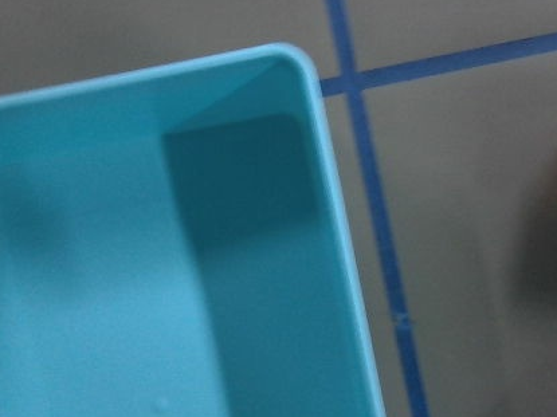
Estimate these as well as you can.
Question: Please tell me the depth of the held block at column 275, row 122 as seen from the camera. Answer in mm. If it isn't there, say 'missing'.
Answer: missing

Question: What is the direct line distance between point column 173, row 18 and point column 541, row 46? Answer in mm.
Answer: 207

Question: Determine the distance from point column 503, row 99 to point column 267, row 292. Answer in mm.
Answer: 172

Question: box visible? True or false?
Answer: true

